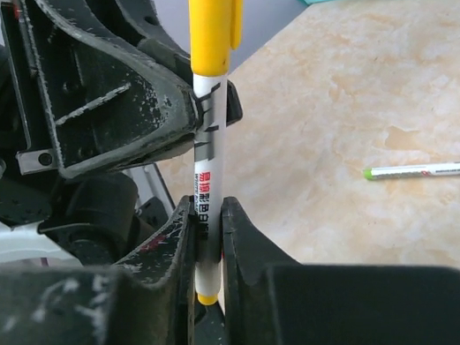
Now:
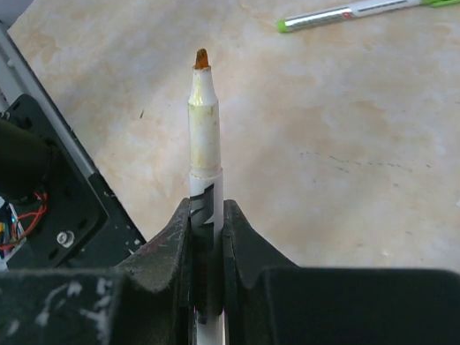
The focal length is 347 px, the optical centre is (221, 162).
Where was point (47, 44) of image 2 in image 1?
[176, 159]
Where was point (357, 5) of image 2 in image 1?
[434, 166]
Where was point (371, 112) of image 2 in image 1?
[445, 261]
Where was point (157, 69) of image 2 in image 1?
[261, 193]
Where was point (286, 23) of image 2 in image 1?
[372, 172]
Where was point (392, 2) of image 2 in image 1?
out of view
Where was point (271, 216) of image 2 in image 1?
hidden
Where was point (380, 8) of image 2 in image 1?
[456, 171]
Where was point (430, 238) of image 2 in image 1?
out of view
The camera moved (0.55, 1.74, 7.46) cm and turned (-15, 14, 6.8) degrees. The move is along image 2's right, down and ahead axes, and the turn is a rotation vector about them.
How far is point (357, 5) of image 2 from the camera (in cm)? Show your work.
Match in image 1: (434, 166)
Lens distortion: small
With the camera's turn undone = (434, 166) rotated by (15, -14, -6.8) degrees = (330, 59)
Shift in y = 59 − 5 = 54 px
Pixels from centre = 59 − 162 = -103 px
Depth = (focal length × move down − pixels from centre × move ahead) / shift = (347 × 1.74 − (-103) × 7.46) / 54 = (603.78 − (-768.38)) / 54 = 1372.16 / 54 = 25.4 cm
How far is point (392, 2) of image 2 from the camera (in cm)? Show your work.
Match in image 1: out of view, so can't triangulate
Depth by eye ≈ 23.6 cm
